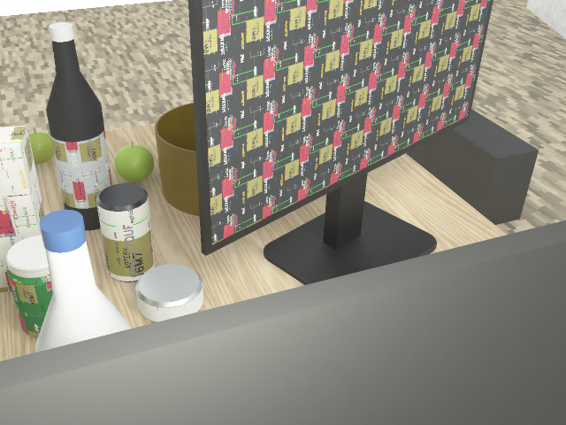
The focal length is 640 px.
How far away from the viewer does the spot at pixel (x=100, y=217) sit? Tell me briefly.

That's 32.0 inches.

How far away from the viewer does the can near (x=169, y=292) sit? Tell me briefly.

That's 31.1 inches.

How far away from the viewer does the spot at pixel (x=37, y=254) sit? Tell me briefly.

That's 28.6 inches.

